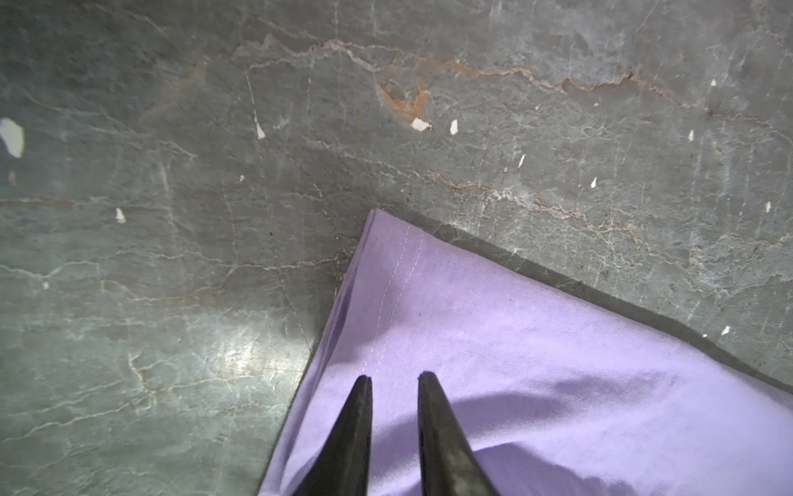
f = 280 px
Does the fabric at (593, 407) appear on the left or right relative to the tool tip? Answer: Looks like right.
Would the fabric at (593, 407) remain out ahead of the end effector after it moves 1 cm forward? Yes or no? Answer: Yes
Measure how far the fabric at (593, 407) sits above or below the gripper's centerline in the wrist view. [centimeters] Answer: Just 5 cm down.
